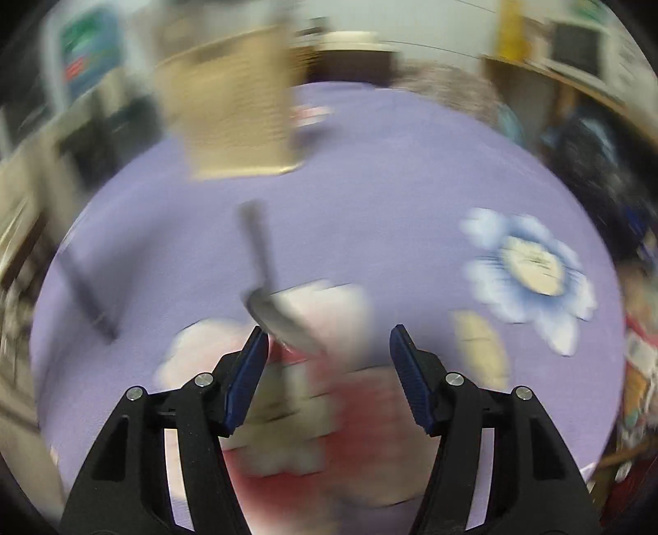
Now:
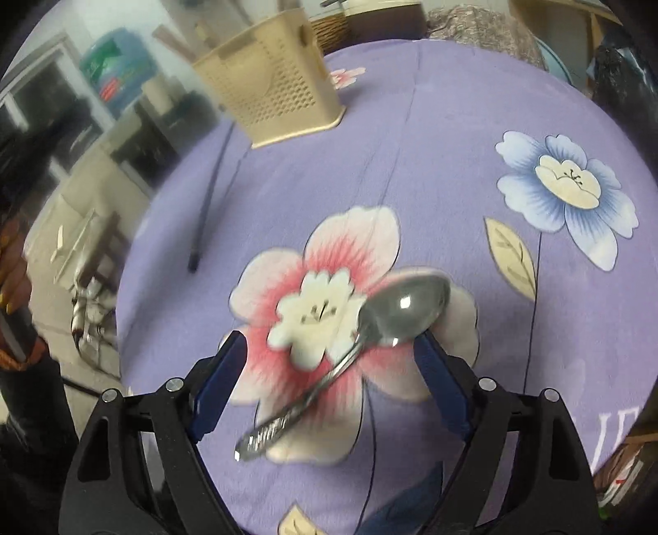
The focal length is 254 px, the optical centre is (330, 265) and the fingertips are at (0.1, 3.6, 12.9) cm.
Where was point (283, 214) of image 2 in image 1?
[225, 275]
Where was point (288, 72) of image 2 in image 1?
[253, 98]
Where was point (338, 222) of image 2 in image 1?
[294, 296]
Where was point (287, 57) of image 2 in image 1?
[256, 81]
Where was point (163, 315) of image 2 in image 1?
[81, 373]
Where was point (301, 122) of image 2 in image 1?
[253, 159]
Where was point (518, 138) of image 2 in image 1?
[486, 216]
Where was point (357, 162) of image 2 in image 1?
[315, 222]
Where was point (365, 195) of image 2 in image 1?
[323, 266]
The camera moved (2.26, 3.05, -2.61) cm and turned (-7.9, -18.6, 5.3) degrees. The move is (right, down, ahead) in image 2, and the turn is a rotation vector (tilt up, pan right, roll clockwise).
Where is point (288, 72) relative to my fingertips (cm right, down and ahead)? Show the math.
In image 1: (253, 98)
Lens distortion: too large to triangulate
Depth ≈ 21.1 cm
Right of the camera ≈ -4.5 cm
Down from the camera ≈ -20.8 cm
Offset = (right, down, depth) − fingertips = (-4.5, -20.8, 21.1) − (0.1, 3.6, 12.9) = (-4.6, -24.4, 8.2) cm
Between the fingers? no
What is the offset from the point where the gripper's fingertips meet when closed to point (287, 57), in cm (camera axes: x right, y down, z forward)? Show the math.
In image 1: (256, 81)
Lens distortion: too large to triangulate
Depth ≈ 19.4 cm
Right of the camera ≈ -4.4 cm
Down from the camera ≈ -21.5 cm
Offset = (right, down, depth) − fingertips = (-4.4, -21.5, 19.4) − (0.1, 3.6, 12.9) = (-4.5, -25.1, 6.5) cm
Between the fingers? no
